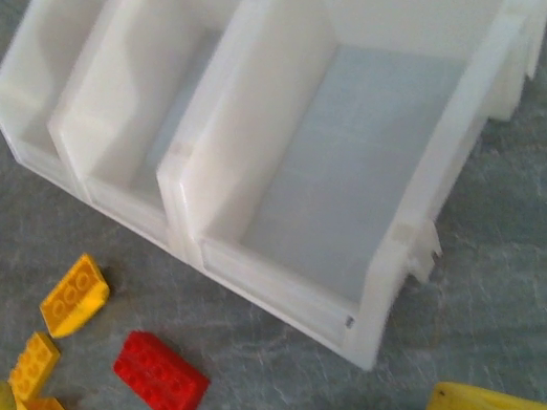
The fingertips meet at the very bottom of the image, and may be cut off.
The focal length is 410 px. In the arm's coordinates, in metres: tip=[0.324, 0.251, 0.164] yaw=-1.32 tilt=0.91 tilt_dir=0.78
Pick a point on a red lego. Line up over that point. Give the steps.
Red lego: at (159, 379)
Where the gripper would land: (375, 385)
Error right in the picture ≈ -0.125 m
Error up in the picture ≈ 0.003 m
Picture right, in the arm's axes = (cos(yaw), sin(yaw)) = (cos(-1.32), sin(-1.32)) = (0.248, -0.969)
Picture up, in the arm's axes = (-sin(yaw), cos(yaw)) = (0.969, 0.248)
Move = error right · picture right + error up · picture up = -0.125 · (0.248, -0.969) + 0.003 · (0.969, 0.248) = (-0.028, 0.122) m
Goal = tip + move = (0.324, 0.251) + (-0.028, 0.122) = (0.296, 0.373) m
Length of the move = √((-0.028)² + 0.122²) = 0.125 m
Lined up to begin with (within 0.02 m)? 0.125 ≥ 0.02, so no
